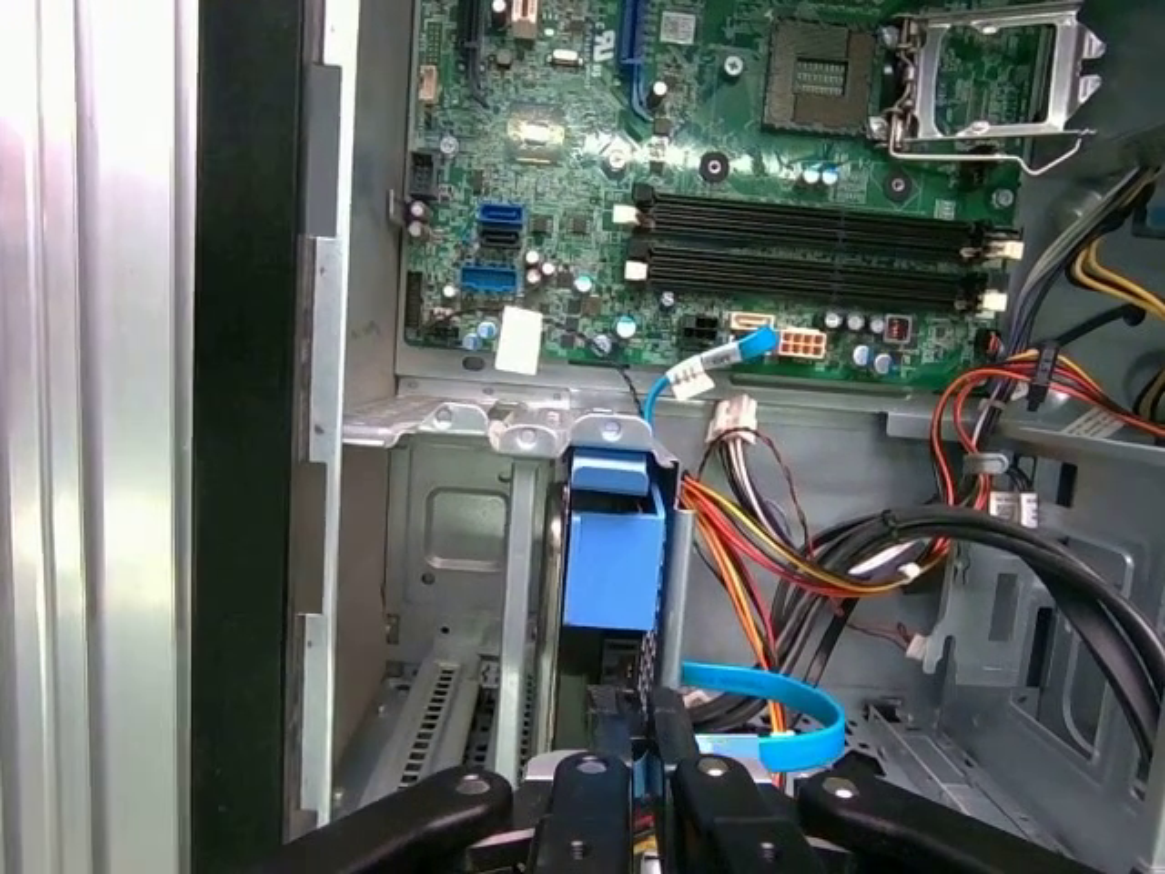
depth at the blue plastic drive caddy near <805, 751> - 16.4 cm
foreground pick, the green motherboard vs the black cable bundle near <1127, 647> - the black cable bundle
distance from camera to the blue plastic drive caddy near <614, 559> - 16.1 cm
